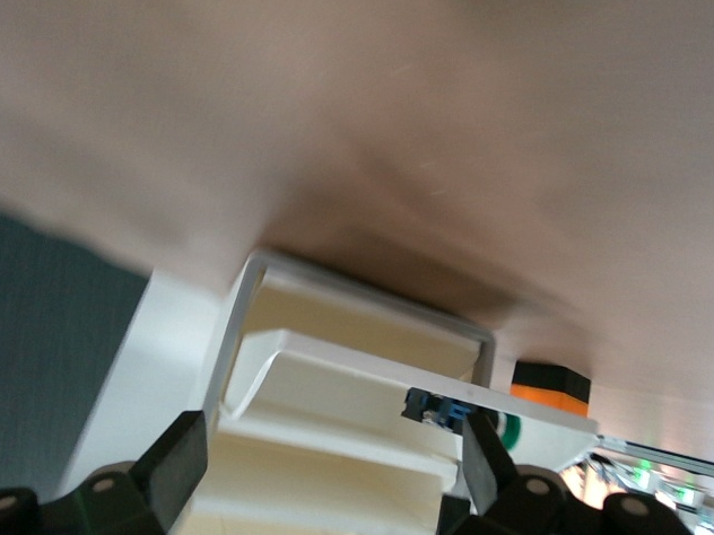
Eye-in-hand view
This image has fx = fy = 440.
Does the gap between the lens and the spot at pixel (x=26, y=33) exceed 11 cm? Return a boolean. True
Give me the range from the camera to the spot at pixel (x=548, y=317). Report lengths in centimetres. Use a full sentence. From the lens, the spot at pixel (x=548, y=317) is about 38.2 cm away.
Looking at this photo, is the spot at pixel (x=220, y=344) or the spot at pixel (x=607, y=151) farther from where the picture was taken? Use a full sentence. Between the spot at pixel (x=220, y=344) and the spot at pixel (x=607, y=151), the object deeper in the scene is the spot at pixel (x=220, y=344).
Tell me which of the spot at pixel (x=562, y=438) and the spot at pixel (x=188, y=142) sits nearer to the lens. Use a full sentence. Of the spot at pixel (x=562, y=438) and the spot at pixel (x=188, y=142), the shallower in depth is the spot at pixel (x=188, y=142).
